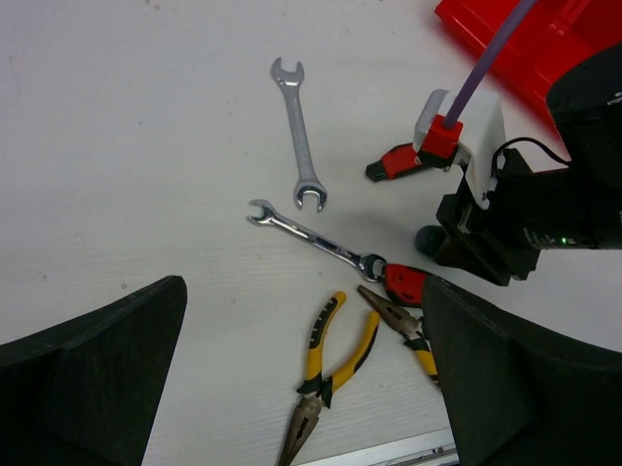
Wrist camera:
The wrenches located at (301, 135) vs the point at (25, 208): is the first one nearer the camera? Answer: no
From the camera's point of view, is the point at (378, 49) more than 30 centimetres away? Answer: yes
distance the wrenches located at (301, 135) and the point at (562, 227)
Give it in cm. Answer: Approximately 25.0 centimetres.
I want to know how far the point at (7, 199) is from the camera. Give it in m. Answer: The camera is 0.323 metres from the point at (7, 199).
